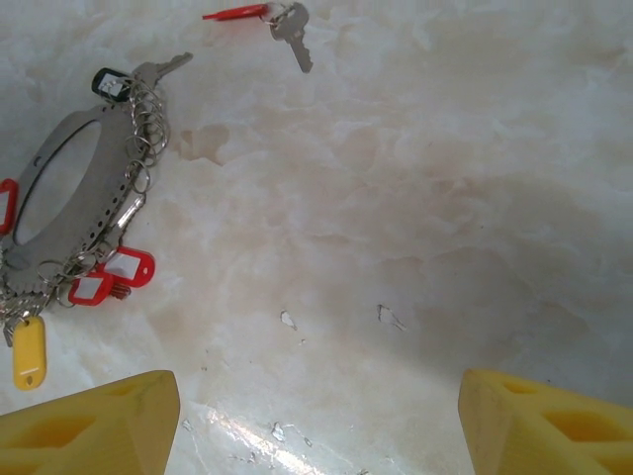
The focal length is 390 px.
[request] Moving the gripper left: does that take it toward the yellow tag located at (30, 335)?
[reply] Yep.
[request] If the gripper's fingertips can travel only 500 mm, is the red-tagged key located at (7, 187) out of reach?
[reply] Nope.
[request] So in this frame, is the gripper off to the left or the right of the red tag located at (91, 289)?
[reply] Right.
